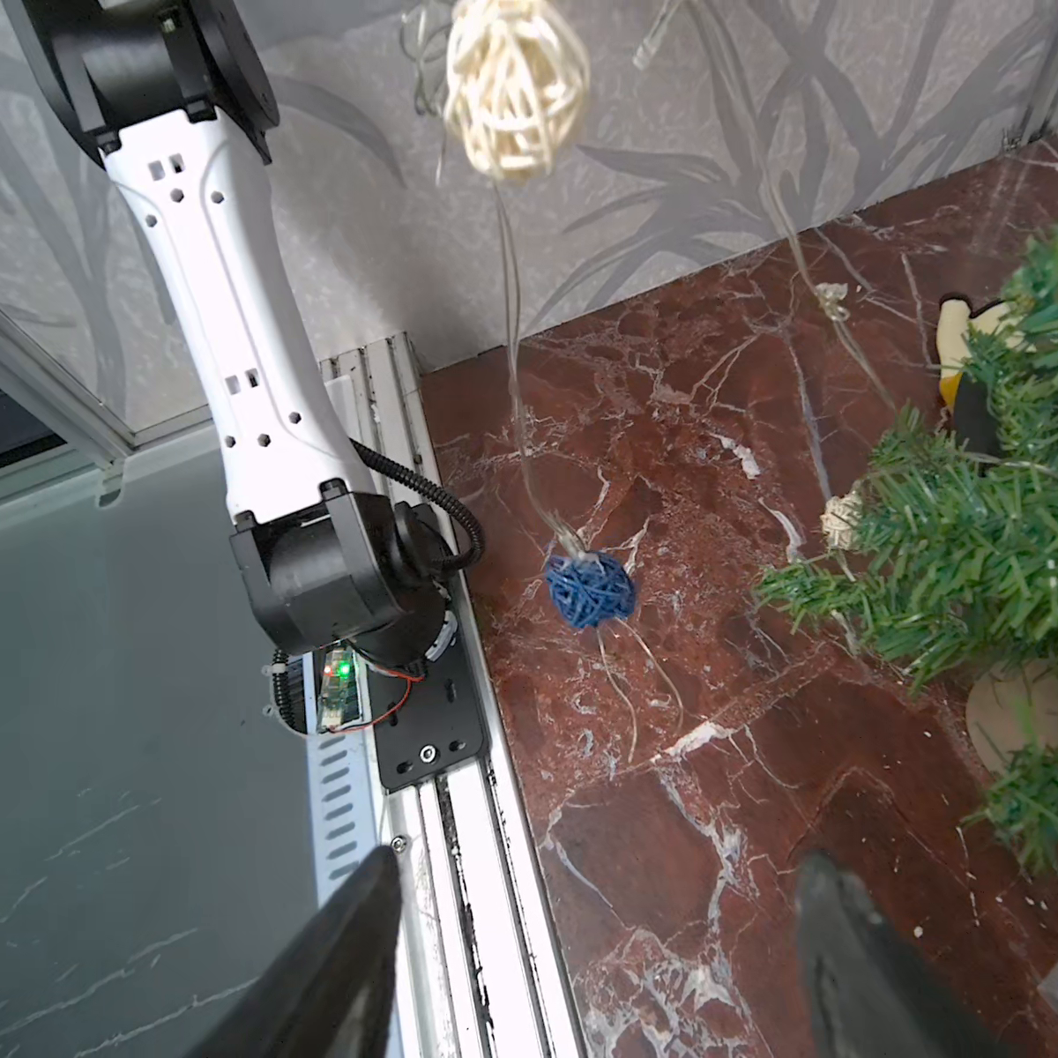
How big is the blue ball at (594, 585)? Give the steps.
Physical span ≈ 5.8 cm
Endpoints: (551, 597), (630, 576)
Span in pixels = √((630 − 551)² + (597 − 576)²) = 82 px
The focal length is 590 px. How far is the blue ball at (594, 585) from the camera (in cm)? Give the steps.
Depth = focal length × physical span / span in pixels = 590 × 5.8 / 82 = 41.7 cm
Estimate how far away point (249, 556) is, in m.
0.291
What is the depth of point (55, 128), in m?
0.414
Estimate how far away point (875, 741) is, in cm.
35.4
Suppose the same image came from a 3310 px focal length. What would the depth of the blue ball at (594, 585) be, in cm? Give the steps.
Depth = focal length × physical span / span in pixels = 3310 × 5.8 / 82 = 234.1 cm
